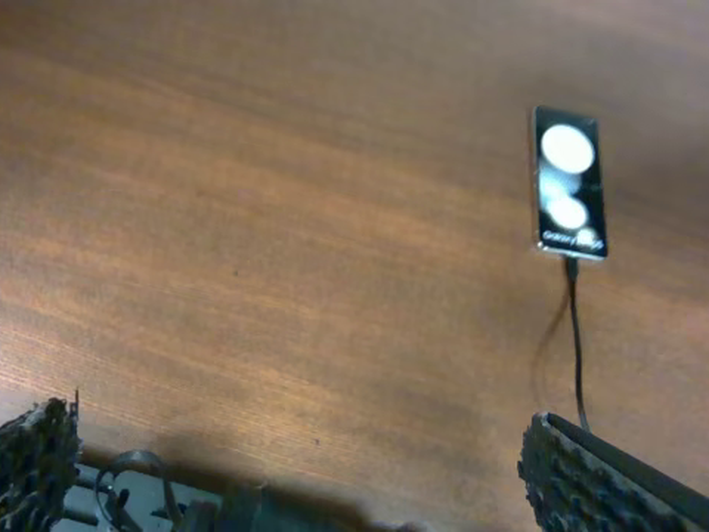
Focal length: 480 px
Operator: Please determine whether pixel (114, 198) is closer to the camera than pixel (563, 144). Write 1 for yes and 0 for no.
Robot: 1
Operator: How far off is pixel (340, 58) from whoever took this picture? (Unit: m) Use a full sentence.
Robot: The estimated depth of pixel (340, 58) from the camera is 0.503 m.
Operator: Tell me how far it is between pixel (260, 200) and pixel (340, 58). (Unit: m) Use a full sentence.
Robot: Between pixel (260, 200) and pixel (340, 58), the distance is 0.189 m.
